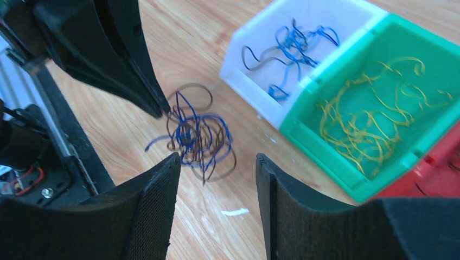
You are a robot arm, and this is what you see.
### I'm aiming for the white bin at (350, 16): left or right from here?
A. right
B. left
A. right

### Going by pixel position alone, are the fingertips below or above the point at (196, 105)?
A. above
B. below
B. below

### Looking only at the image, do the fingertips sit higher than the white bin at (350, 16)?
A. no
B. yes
A. no

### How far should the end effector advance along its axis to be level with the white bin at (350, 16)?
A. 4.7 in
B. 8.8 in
B. 8.8 in

